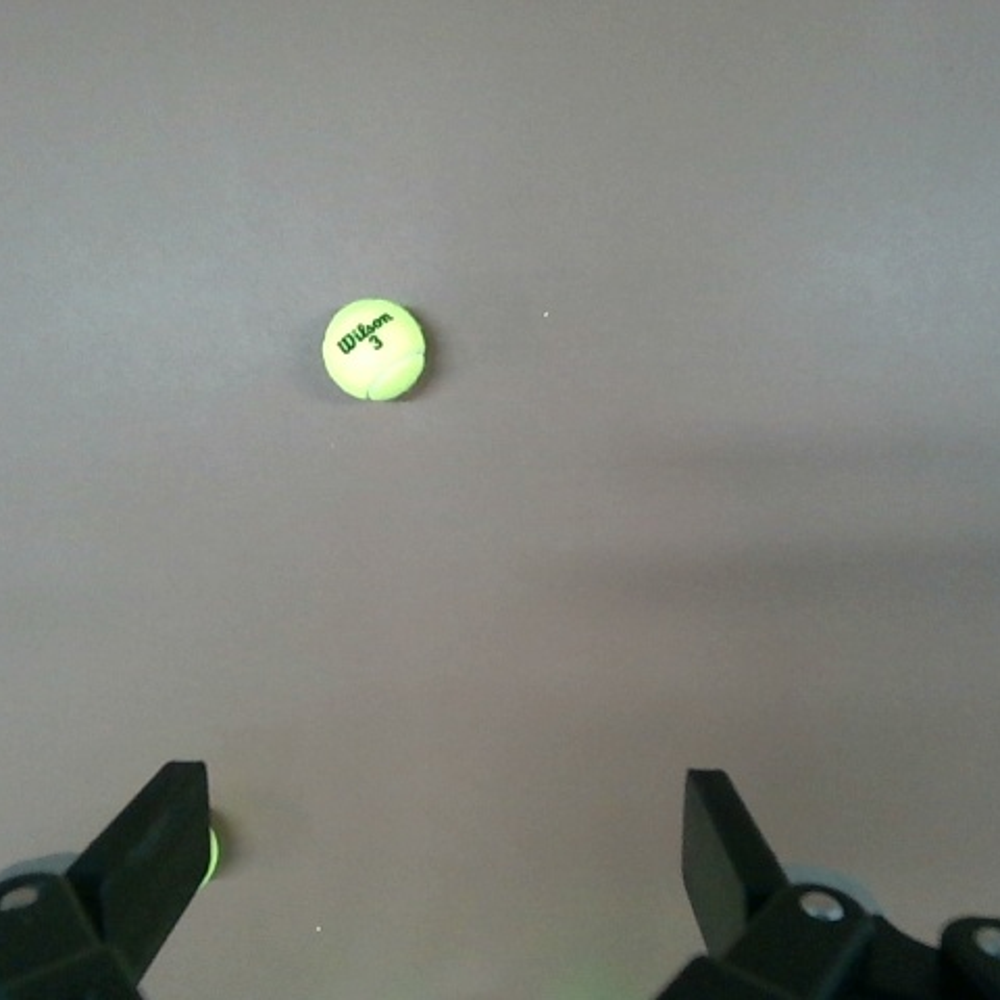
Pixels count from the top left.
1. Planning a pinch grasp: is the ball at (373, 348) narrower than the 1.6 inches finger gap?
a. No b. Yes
a
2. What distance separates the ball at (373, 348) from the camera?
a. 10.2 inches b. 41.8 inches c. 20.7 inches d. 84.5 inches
c
